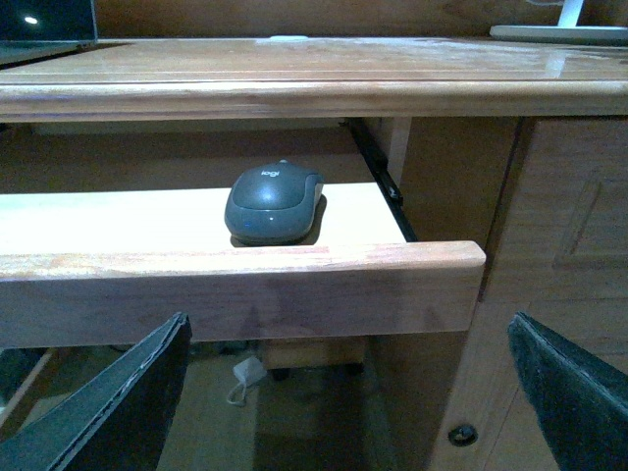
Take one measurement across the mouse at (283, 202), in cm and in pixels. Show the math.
Physical size ≈ 5.7 cm
Edge pixels: (227, 202), (318, 202)
Apparent size = 318 − 227 = 91 px
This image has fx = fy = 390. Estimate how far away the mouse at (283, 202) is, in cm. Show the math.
Depth = focal length × physical size ÷ apparent size = 390 × 5.7 ÷ 91 = 24.4 cm
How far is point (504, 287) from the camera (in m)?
0.420
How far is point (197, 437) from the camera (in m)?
0.963
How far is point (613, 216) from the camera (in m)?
0.378
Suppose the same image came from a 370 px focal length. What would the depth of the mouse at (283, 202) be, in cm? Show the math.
Depth = focal length × physical size ÷ apparent size = 370 × 5.7 ÷ 91 = 23.2 cm
